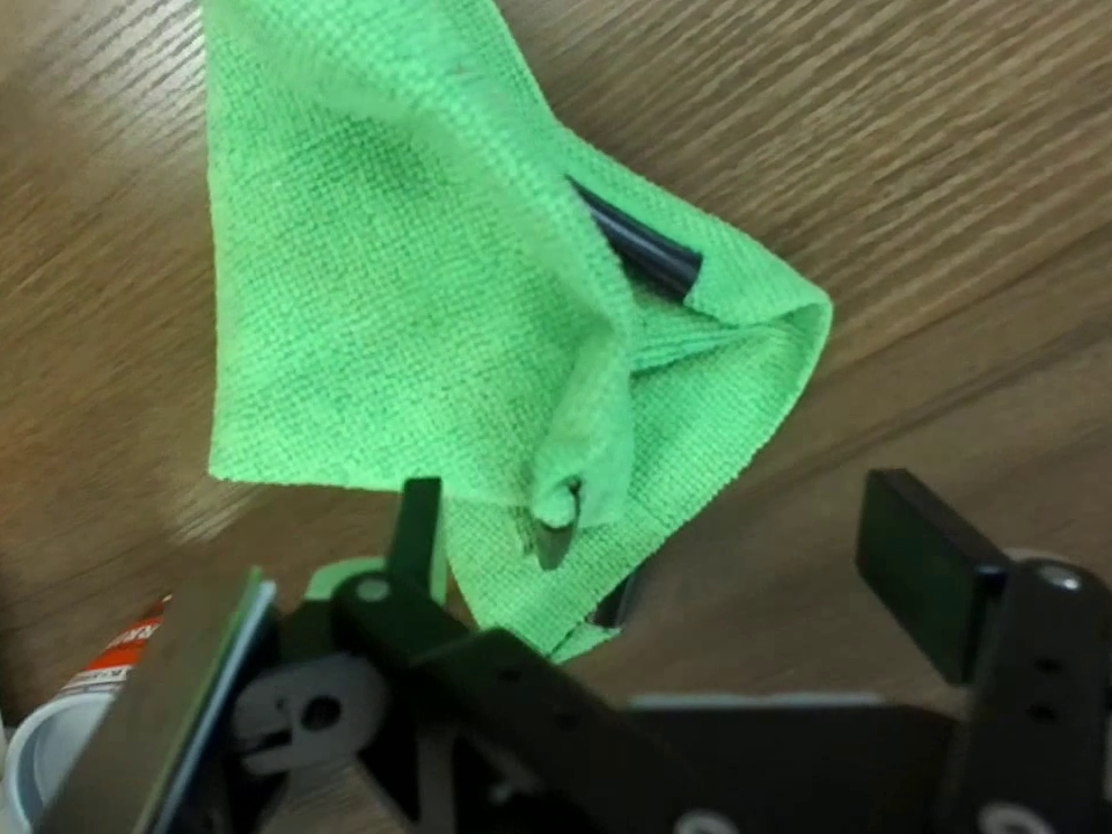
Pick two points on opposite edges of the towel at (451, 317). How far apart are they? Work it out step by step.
Actual span ≈ 15.5 cm
Opposite edges: (206, 121), (697, 514)
Span in pixels = √((697 − 206)² + (514 − 121)²) = 629 px
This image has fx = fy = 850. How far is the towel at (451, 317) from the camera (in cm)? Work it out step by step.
Depth = focal length × actual span / span in pixels = 850 × 15.5 / 629 = 20.9 cm
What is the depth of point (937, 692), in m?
0.242
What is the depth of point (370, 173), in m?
0.204
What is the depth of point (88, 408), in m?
0.252
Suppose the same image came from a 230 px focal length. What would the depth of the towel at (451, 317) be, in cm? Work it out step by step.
Depth = focal length × actual span / span in pixels = 230 × 15.5 / 629 = 5.7 cm
